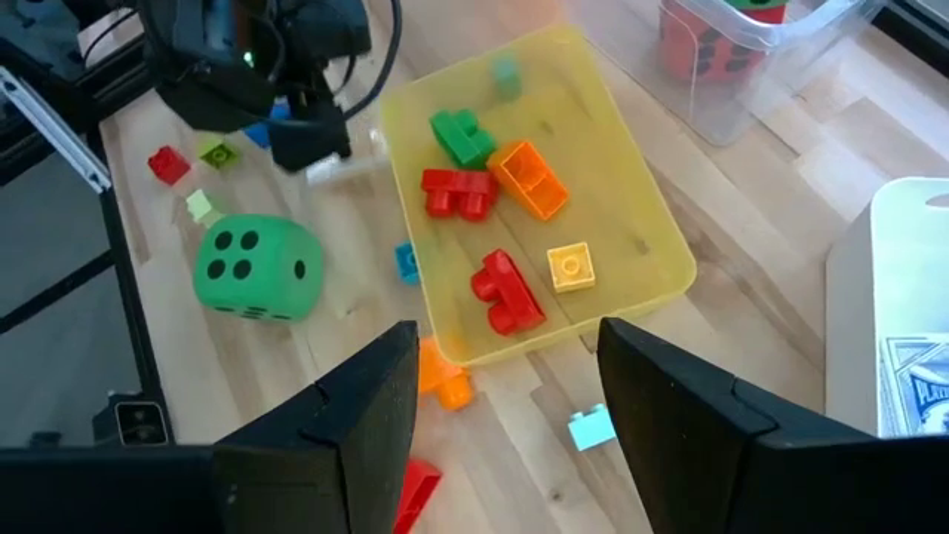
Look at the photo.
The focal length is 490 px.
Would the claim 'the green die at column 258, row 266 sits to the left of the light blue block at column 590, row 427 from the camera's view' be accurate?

Yes.

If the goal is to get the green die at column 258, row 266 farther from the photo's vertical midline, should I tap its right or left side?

Right.

